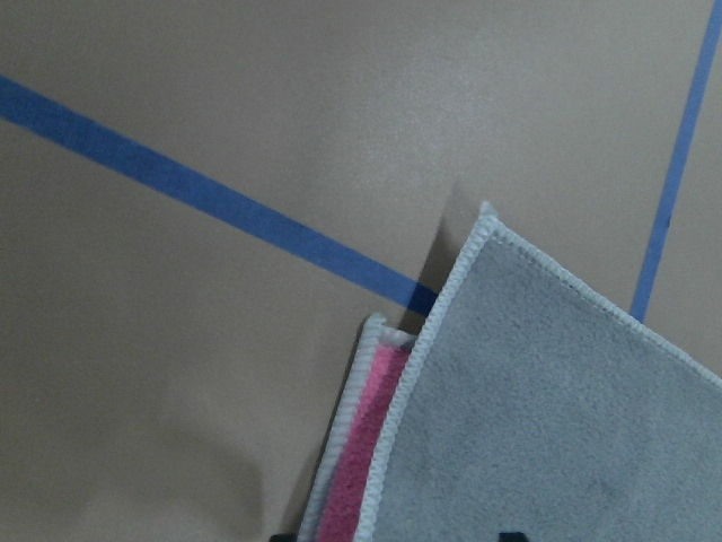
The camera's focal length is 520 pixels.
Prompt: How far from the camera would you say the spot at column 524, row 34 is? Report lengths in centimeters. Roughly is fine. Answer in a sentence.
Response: From the viewpoint of this photo, the spot at column 524, row 34 is 21 cm away.

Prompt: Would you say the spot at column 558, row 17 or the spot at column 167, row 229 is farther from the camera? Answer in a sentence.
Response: Of the spot at column 558, row 17 and the spot at column 167, row 229, the one sitting further away is the spot at column 558, row 17.

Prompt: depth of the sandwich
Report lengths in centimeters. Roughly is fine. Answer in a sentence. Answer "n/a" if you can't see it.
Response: n/a

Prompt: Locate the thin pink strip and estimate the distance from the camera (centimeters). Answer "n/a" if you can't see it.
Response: column 361, row 453, 18 cm

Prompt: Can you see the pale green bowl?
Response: No

